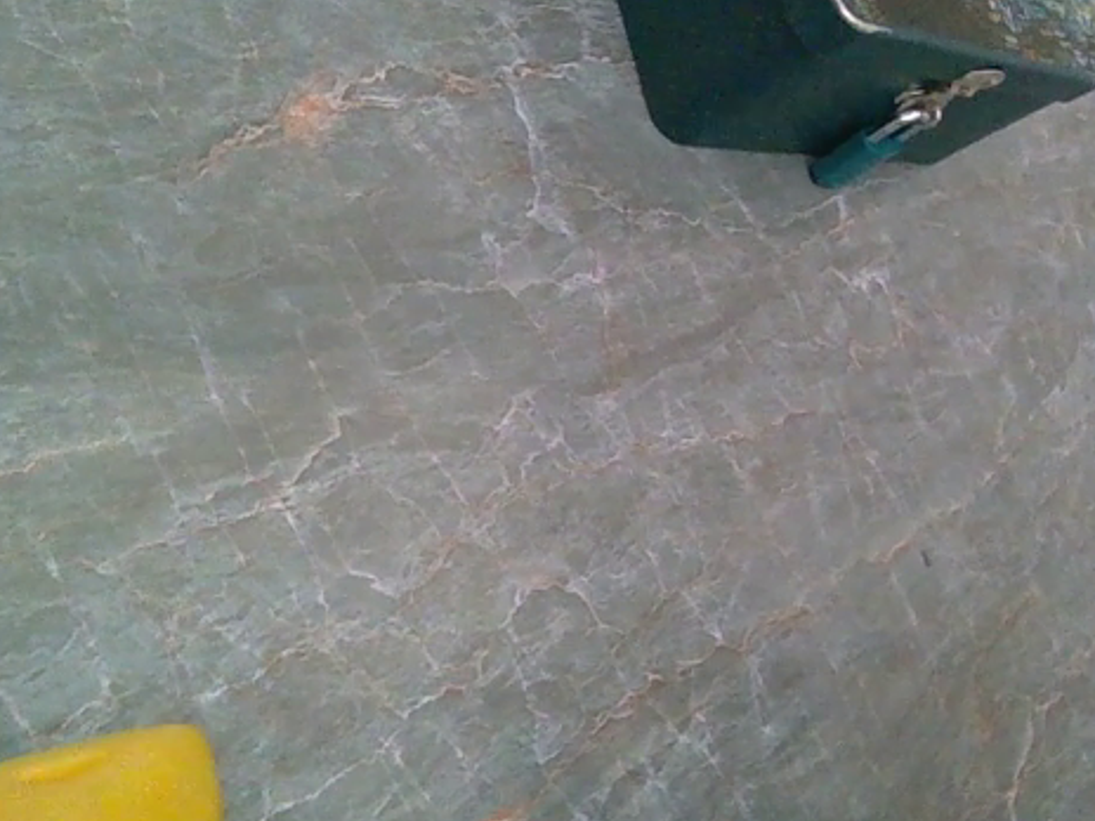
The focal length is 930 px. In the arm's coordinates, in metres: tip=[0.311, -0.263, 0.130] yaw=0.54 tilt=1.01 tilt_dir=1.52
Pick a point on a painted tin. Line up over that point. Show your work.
Painted tin: at (728, 3)
Where the gripper would land: (270, 739)
Error right in the picture ≈ 0.083 m
Error up in the picture ≈ 0.191 m
Picture right, in the arm's axes = (cos(yaw), sin(yaw)) = (cos(0.54), sin(0.54)) = (0.858, 0.514)
Picture up, in the arm's axes = (-sin(yaw), cos(yaw)) = (-0.514, 0.858)
Move = error right × picture right + error up × picture up = 0.083 × (0.858, 0.514) + 0.191 × (-0.514, 0.858) = (-0.027, 0.207) m
Target = tip + move = (0.311, -0.263) + (-0.027, 0.207) = (0.284, -0.056) m
Distance to move = √((-0.027)² + 0.207²) = 0.209 m
Already lined up (within 0.02 m)? 0.209 ≥ 0.02, so no
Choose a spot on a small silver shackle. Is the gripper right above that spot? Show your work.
Small silver shackle: at (914, 114)
Where the gripper would land: (270, 739)
Error right in the picture ≈ 0.168 m
Error up in the picture ≈ 0.194 m
Picture right, in the arm's axes = (cos(yaw), sin(yaw)) = (cos(0.54), sin(0.54)) = (0.858, 0.514)
Picture up, in the arm's axes = (-sin(yaw), cos(yaw)) = (-0.514, 0.858)
Move = error right × picture right + error up × picture up = 0.168 × (0.858, 0.514) + 0.194 × (-0.514, 0.858) = (0.044, 0.253) m
Target = tip + move = (0.311, -0.263) + (0.044, 0.253) = (0.355, -0.010) m
Distance to move = √(0.044² + 0.253²) = 0.257 m
Lined up (within 0.02 m)? 0.257 ≥ 0.02, so no
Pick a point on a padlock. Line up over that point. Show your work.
Padlock: at (869, 152)
Where the gripper would land: (270, 739)
Error right in the picture ≈ 0.168 m
Error up in the picture ≈ 0.189 m
Picture right, in the arm's axes = (cos(yaw), sin(yaw)) = (cos(0.54), sin(0.54)) = (0.858, 0.514)
Picture up, in the arm's axes = (-sin(yaw), cos(yaw)) = (-0.514, 0.858)
Move = error right × picture right + error up × picture up = 0.168 × (0.858, 0.514) + 0.189 × (-0.514, 0.858) = (0.047, 0.249) m
Target = tip + move = (0.311, -0.263) + (0.047, 0.249) = (0.358, -0.014) m
Distance to move = √(0.047² + 0.249²) = 0.253 m
Already lined up (within 0.02 m)? 0.253 ≥ 0.02, so no
